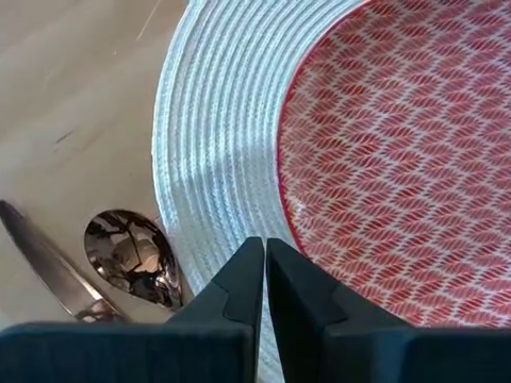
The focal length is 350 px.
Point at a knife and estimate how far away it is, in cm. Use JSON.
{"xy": [86, 303], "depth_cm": 19.5}
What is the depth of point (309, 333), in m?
0.065
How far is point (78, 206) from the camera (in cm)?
19.7
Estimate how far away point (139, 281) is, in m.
0.187
